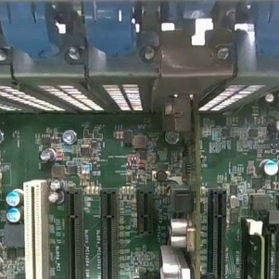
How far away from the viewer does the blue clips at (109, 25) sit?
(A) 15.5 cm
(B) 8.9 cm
(B) 8.9 cm

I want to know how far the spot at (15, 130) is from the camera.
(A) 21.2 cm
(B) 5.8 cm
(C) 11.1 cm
(A) 21.2 cm

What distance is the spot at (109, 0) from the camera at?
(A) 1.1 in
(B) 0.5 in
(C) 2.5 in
(C) 2.5 in

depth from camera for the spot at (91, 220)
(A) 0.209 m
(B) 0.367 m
(A) 0.209 m

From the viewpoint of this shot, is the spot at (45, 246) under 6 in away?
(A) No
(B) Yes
(A) No

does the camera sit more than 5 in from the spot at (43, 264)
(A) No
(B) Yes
(B) Yes

